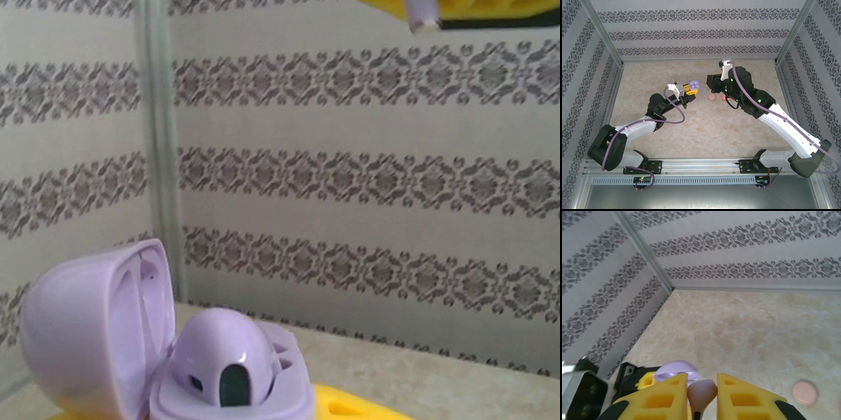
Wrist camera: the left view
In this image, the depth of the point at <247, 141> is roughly 79 centimetres.
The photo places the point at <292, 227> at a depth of 79 centimetres.
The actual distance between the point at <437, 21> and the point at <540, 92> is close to 58 centimetres.
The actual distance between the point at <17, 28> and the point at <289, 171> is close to 40 centimetres.
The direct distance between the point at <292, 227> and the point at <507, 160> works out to 30 centimetres.
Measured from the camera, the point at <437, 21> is 11 centimetres away.
